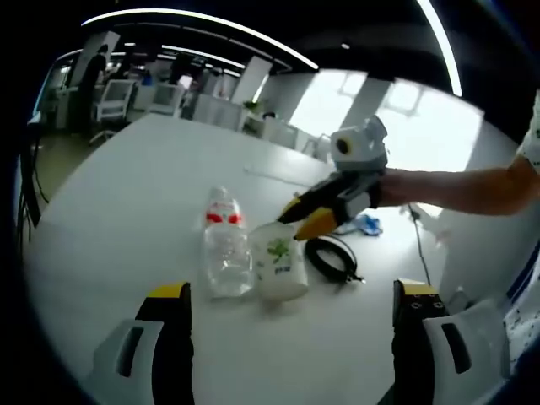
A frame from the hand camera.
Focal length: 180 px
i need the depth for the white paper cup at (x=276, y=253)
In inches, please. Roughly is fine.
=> 8 inches
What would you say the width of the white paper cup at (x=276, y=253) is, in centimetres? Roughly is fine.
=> 5 centimetres
